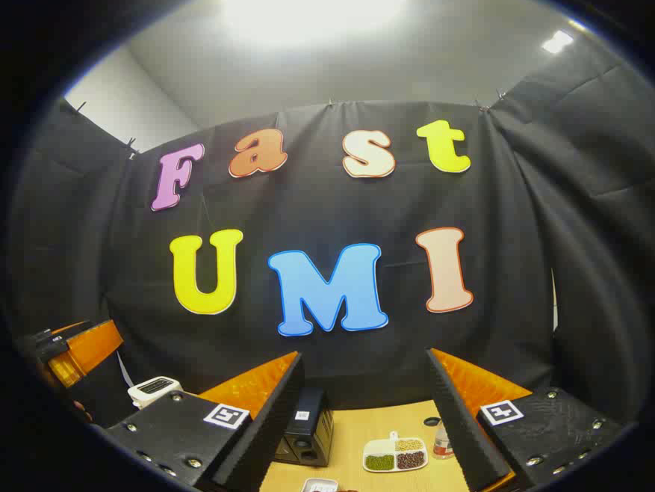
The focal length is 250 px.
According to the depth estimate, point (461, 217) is seventy centimetres from the camera.
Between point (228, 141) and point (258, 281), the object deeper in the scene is point (228, 141).
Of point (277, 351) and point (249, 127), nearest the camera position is point (277, 351).
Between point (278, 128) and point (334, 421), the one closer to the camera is point (334, 421).
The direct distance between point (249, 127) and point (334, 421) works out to one hundred twenty-eight centimetres.
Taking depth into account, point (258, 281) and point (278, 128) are sixty-eight centimetres apart.
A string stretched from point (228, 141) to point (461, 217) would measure ninety-seven centimetres.
